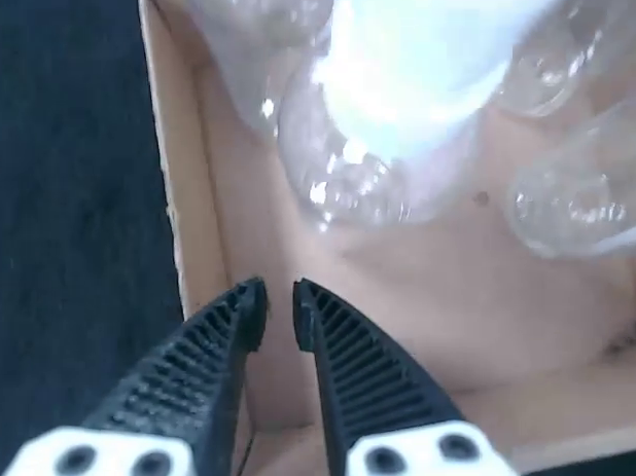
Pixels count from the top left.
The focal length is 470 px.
Q1. Which is at less depth: the surface at (43, 216) or the surface at (212, 314)?
A1. The surface at (212, 314).

Q2. depth from camera for the surface at (179, 217)
Round it.
A2. 13 cm.

Q3. Does the surface at (97, 149) sit beyond the 12 cm mark from the camera? Return a boolean.
A3. True

Q4. Tell me the distance between the camera and the surface at (329, 200). Round it.
A4. 17 cm.

Q5. Camera distance of the surface at (235, 247)? Round it.
A5. 17 cm.

Q6. Report the point-to-point distance between the surface at (97, 149) and the surface at (235, 247). Round it.
A6. 7 cm.

Q7. what depth is the surface at (49, 246) at
Round it.
A7. 18 cm.

